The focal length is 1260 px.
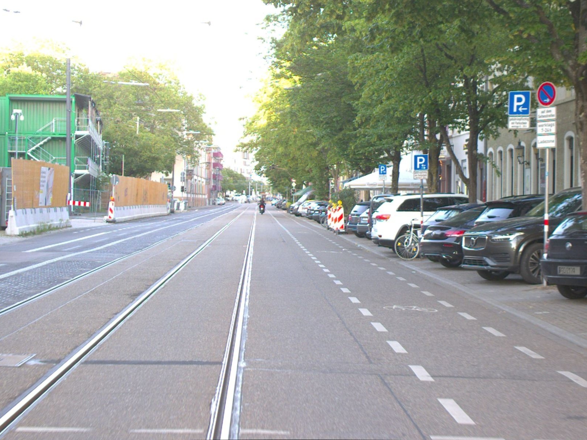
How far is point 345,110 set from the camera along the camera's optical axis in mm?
55294

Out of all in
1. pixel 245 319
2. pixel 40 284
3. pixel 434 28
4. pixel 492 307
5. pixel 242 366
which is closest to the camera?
pixel 242 366

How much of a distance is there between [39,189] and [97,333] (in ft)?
129

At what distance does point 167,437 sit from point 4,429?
3.40ft

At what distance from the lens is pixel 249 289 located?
67.2 feet

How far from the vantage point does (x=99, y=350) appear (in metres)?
12.6

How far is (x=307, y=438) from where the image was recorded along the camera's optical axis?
8.19 meters

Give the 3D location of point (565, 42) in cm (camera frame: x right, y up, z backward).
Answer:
(548, 355, -2533)

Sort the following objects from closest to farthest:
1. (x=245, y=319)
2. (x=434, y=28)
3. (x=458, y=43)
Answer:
1. (x=245, y=319)
2. (x=434, y=28)
3. (x=458, y=43)

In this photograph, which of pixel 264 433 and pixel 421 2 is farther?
pixel 421 2

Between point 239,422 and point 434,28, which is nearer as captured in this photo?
point 239,422

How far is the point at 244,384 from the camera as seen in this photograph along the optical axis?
1025 cm

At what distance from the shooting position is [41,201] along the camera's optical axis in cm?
5271

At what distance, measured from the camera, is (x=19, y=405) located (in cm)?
922

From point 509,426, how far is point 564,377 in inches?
118

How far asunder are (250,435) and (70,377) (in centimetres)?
308

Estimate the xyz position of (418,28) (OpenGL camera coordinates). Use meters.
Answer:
(2.53, 3.85, -25.48)

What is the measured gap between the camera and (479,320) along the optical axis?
55.6 feet

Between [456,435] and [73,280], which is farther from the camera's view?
[73,280]

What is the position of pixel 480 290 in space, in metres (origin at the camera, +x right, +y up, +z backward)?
(3.25, -1.22, -21.95)

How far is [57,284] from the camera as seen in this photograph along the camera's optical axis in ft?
69.6

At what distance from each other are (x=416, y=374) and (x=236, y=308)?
622 cm

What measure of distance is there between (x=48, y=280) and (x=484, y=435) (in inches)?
578
